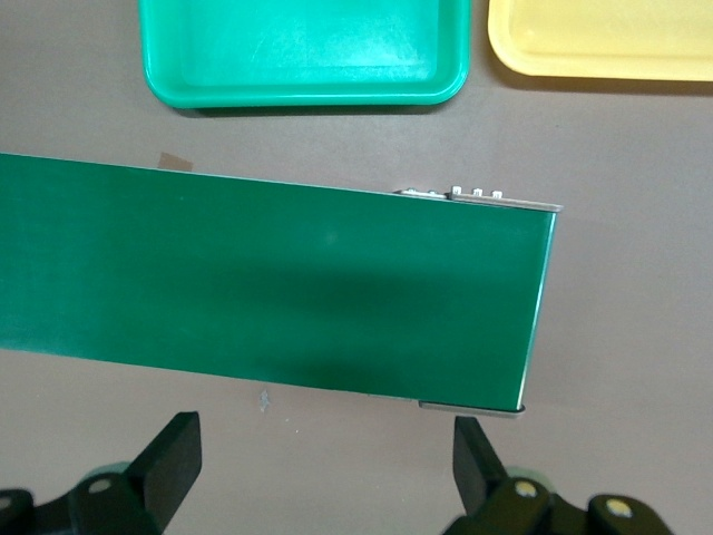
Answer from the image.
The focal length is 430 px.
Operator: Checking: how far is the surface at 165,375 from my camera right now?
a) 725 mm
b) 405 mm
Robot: b
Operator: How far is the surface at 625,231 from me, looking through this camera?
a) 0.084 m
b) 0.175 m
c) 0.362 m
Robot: c
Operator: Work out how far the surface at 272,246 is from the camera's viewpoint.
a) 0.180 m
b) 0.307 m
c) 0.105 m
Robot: b
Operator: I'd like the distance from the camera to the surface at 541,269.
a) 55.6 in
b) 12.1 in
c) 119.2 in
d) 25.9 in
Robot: b
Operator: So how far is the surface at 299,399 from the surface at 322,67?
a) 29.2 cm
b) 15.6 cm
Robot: a
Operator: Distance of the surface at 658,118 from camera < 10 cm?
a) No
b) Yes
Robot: a
